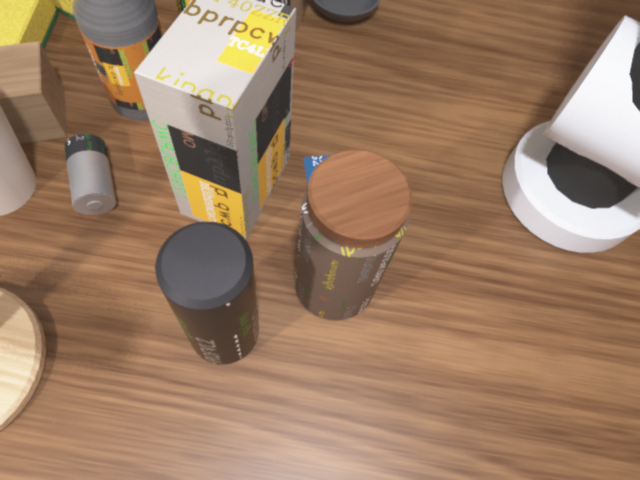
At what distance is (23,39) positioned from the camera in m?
0.470

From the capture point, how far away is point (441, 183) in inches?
18.68

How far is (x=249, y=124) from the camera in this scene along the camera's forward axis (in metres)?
0.324

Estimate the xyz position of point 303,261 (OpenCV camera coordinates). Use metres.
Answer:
(-0.011, 0.014, 0.343)

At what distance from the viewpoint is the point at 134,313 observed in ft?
1.298

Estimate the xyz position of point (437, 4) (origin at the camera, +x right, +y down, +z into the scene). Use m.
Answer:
(0.135, -0.272, 0.586)

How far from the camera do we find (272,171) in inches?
16.87

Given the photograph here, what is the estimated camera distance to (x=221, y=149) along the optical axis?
0.325 meters

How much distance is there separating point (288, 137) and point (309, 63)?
13.3 cm

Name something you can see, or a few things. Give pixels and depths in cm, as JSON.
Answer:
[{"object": "box", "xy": [223, 106], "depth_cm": 28.6}, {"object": "battery", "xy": [89, 175], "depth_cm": 41.0}]

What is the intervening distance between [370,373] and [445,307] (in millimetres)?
85

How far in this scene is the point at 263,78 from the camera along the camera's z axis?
316 millimetres

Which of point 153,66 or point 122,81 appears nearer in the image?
point 153,66

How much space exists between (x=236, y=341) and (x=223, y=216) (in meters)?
0.114

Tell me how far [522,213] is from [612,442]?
0.633 feet

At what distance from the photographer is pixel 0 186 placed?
0.393 m

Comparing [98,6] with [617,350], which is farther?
[617,350]

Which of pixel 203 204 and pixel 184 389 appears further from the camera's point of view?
pixel 203 204
